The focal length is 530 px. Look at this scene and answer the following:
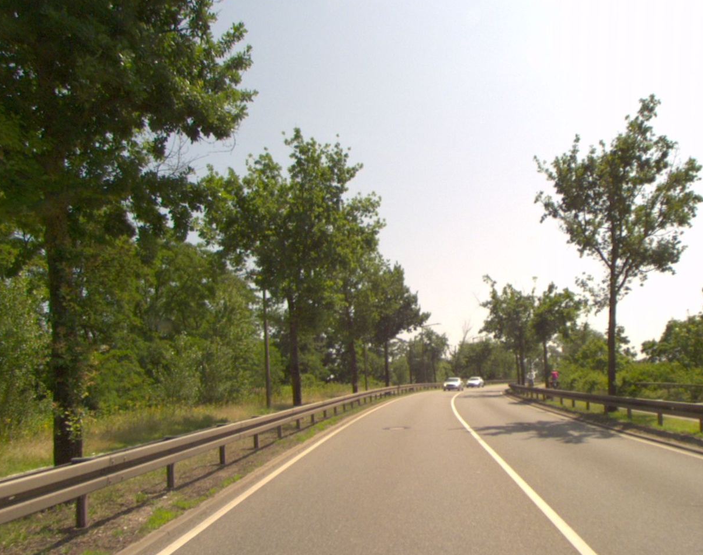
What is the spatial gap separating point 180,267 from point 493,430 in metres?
26.3

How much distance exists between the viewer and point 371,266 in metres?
30.6

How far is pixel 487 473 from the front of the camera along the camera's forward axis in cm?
823

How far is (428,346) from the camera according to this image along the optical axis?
64.7m

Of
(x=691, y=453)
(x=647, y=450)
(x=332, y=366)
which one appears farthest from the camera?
(x=332, y=366)

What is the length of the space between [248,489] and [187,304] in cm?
3094

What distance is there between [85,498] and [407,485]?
4.30 metres

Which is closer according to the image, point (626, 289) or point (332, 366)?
point (626, 289)

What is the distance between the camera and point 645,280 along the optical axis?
16052 mm

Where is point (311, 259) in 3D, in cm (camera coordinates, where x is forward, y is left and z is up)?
(1705, 110, 50)

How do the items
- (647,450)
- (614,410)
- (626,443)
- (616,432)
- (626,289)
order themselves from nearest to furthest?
(647,450)
(626,443)
(616,432)
(614,410)
(626,289)

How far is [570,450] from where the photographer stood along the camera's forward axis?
1025cm

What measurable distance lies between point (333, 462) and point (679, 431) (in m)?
8.56

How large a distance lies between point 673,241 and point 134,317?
96.3 feet

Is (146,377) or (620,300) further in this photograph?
(146,377)

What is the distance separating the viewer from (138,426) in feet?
57.8

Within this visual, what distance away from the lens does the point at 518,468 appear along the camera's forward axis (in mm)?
8549

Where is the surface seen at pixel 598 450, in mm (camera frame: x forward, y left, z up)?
(9944, -5106, -3497)

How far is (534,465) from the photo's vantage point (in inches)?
345

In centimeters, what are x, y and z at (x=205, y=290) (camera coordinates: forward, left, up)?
(3914, 974, -113)

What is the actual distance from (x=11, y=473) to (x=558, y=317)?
24748 mm

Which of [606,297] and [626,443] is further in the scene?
[606,297]

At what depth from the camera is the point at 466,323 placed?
249 ft
